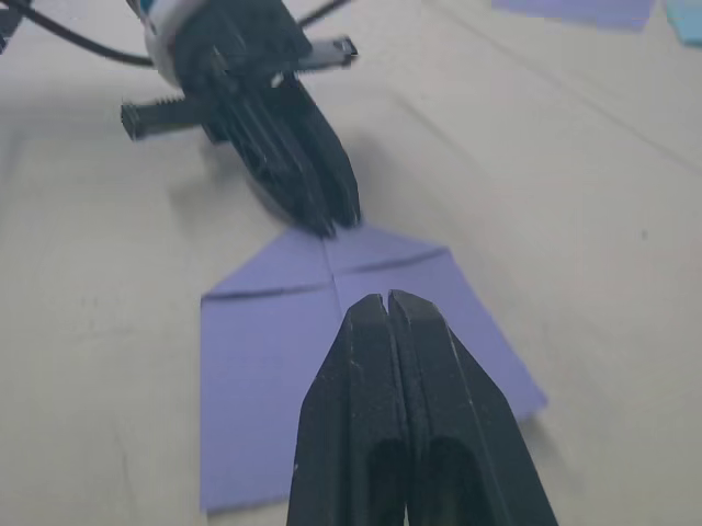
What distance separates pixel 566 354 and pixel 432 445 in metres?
0.129

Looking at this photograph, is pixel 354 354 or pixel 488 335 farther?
pixel 488 335

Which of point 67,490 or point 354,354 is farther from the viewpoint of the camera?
point 67,490

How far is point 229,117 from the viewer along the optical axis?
0.186m

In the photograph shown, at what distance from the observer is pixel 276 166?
0.182 m

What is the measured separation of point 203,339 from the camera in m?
0.156

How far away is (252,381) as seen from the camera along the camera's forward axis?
0.476 ft

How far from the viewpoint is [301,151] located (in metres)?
0.188

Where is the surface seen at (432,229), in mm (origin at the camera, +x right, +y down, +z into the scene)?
(39, -14, 204)

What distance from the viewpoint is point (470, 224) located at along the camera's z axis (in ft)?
0.687

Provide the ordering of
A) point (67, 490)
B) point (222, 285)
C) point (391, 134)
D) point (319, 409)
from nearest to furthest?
1. point (319, 409)
2. point (67, 490)
3. point (222, 285)
4. point (391, 134)

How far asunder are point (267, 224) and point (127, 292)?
0.065 meters

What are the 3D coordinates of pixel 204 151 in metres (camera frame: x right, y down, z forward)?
(-0.080, -0.059, 0.234)

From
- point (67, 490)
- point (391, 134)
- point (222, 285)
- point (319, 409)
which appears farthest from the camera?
point (391, 134)

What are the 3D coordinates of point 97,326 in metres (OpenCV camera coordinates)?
(-0.097, 0.025, 0.162)

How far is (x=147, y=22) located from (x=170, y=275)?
105 mm

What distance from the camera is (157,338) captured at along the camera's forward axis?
6.31 inches

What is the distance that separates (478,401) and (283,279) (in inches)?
4.74

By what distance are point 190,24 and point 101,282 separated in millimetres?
111

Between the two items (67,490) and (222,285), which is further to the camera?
(222,285)

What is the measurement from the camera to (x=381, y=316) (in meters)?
0.078

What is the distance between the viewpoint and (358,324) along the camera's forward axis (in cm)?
7.5

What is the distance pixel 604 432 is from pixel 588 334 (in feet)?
0.130
